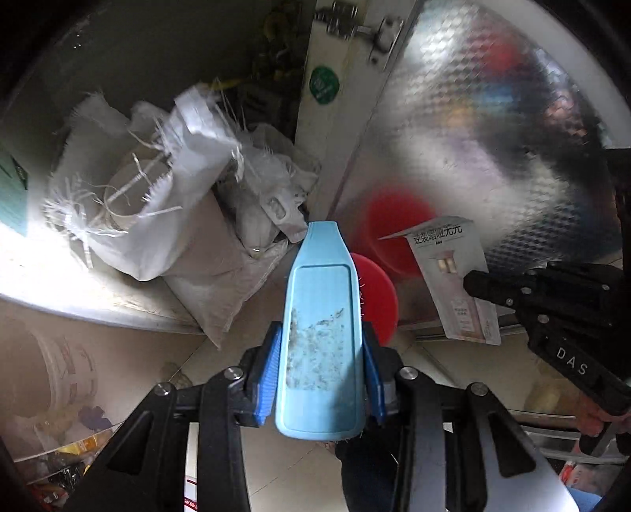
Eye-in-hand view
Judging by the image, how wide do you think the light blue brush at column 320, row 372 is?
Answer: 0.032 metres
